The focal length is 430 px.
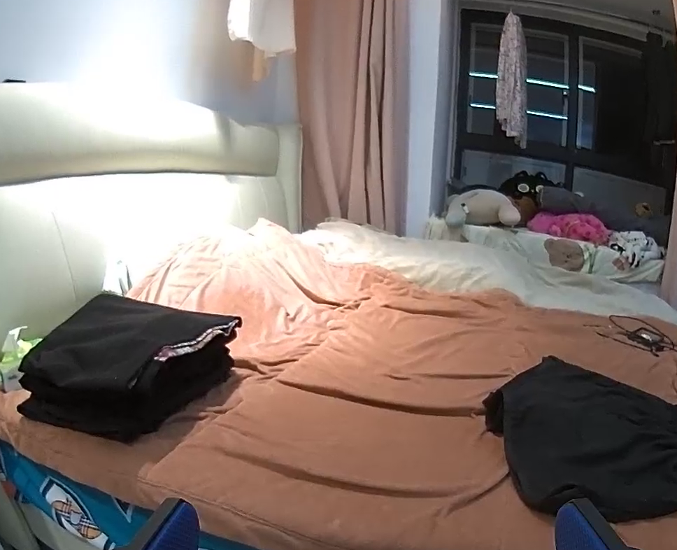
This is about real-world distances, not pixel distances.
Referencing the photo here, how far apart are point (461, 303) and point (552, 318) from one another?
25.0 cm

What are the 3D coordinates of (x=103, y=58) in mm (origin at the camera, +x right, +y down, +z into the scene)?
(-708, -700, 1058)

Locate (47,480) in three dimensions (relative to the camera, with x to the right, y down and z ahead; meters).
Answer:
(-0.432, 0.264, 0.469)

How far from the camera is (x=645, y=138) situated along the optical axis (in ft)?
7.093

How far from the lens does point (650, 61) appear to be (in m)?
1.720

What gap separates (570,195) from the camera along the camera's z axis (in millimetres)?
1934

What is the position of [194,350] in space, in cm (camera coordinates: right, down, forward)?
(-19.4, 9.4, 55.2)

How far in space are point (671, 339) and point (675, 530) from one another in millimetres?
829

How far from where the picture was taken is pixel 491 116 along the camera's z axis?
2.506 m

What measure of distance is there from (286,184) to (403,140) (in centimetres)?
56.8

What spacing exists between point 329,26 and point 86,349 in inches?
75.54

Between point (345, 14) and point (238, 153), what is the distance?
0.900 m

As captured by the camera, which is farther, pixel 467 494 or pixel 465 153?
pixel 465 153

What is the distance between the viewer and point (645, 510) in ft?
1.018

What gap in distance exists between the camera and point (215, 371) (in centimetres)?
62.5

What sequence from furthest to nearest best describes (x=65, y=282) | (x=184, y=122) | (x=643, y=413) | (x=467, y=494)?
(x=184, y=122) → (x=65, y=282) → (x=643, y=413) → (x=467, y=494)

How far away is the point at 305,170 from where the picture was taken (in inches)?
80.73

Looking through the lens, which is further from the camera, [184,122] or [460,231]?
[460,231]

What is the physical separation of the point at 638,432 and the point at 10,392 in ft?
3.168

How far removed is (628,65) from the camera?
209.9cm

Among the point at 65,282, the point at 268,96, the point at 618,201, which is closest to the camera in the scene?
the point at 65,282

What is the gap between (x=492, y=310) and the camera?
1.058m
